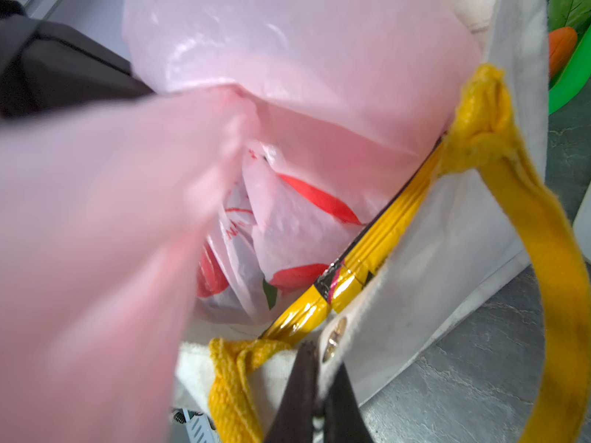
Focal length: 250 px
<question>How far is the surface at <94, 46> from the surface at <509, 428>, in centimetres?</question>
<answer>Around 35.8 cm.</answer>
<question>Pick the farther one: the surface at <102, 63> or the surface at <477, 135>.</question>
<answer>The surface at <102, 63>.</answer>
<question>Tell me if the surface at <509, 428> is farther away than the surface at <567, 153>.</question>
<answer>No.</answer>
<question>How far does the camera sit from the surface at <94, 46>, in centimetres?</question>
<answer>Around 10.2 cm.</answer>
